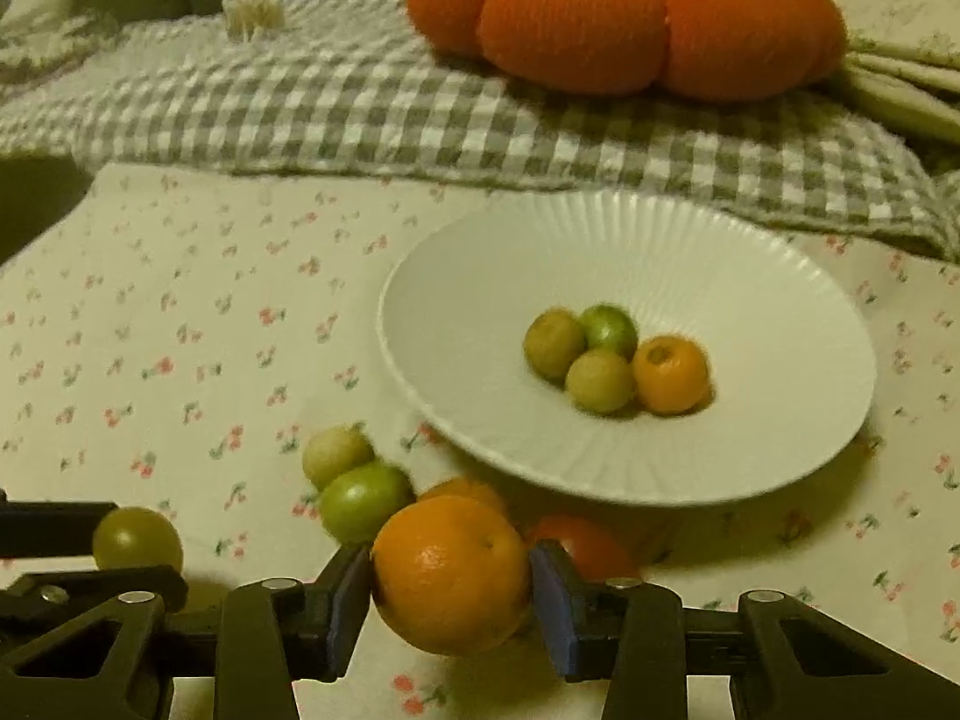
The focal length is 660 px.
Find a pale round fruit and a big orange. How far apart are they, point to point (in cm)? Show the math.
Pale round fruit: at (599, 383), depth: about 25.3 cm
Big orange: at (448, 561), depth: about 12.7 cm
Offset in the image plane: about 7.0 cm
Depth offset = 25.3 - 12.7 = 12.6 cm
Distance = sqrt(offset in the image plane^2 + depth offset^2) = sqrt(7.0^2 + 12.6^2) = 14.4 cm
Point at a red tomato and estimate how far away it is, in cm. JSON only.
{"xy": [599, 557], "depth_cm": 19.2}
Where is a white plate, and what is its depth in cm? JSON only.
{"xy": [784, 340], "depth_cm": 26.8}
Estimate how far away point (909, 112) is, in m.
0.430
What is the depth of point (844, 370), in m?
0.232
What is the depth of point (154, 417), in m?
0.286
